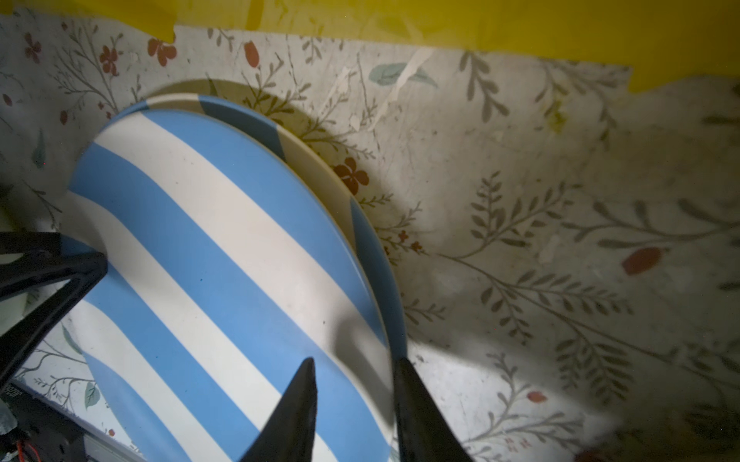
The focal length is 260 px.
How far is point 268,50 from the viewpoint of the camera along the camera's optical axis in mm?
105

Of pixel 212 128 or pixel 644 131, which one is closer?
pixel 644 131

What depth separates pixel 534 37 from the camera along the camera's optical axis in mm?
76

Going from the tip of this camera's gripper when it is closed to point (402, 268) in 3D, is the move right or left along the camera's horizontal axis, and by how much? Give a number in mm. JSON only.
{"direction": "right", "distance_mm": 20}

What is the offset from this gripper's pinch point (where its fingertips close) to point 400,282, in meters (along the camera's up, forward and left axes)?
(0.028, 0.015, -0.019)

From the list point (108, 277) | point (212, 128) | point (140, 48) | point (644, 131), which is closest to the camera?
point (644, 131)

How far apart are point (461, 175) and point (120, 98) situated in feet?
0.553

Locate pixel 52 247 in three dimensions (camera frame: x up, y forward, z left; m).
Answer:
(-0.011, 0.143, 0.168)

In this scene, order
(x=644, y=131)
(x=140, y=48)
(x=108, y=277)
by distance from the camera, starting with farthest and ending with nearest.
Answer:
(x=108, y=277) > (x=140, y=48) > (x=644, y=131)

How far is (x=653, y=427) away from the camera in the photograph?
0.093 m

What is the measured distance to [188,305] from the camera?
0.422 ft

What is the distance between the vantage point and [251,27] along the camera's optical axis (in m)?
0.104

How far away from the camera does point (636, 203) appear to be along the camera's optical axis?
0.267ft

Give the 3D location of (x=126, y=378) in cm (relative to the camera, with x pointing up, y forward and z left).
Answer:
(-8.7, 15.7, 14.0)

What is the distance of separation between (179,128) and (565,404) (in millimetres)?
183

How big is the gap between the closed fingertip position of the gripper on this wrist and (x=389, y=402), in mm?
17

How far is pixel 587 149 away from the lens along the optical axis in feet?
0.269

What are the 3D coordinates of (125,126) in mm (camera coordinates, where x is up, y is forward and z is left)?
(40, 111, 99)

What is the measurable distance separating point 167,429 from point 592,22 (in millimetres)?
253

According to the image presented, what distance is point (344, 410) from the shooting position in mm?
107

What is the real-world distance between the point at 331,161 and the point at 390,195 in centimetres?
2.8

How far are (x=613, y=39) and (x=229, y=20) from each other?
0.426 ft

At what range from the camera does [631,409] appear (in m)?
0.094

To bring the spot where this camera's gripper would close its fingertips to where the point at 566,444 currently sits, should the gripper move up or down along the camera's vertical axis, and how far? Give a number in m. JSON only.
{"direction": "down", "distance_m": 0.032}

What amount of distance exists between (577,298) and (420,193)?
0.214ft

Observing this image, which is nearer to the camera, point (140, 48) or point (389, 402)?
point (389, 402)
